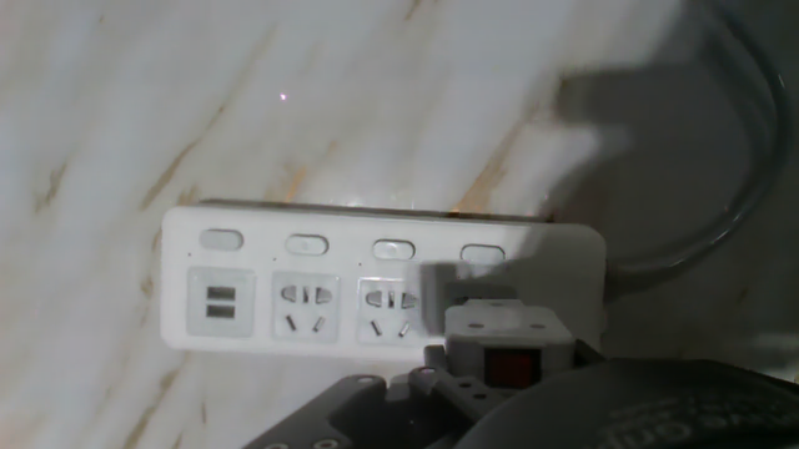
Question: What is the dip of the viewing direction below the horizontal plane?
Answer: about 83 degrees

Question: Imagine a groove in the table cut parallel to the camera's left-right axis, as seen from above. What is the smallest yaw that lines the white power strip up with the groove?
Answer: about 2 degrees

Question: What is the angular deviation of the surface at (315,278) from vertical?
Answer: about 89 degrees

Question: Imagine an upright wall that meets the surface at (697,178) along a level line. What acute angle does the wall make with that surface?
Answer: about 90 degrees

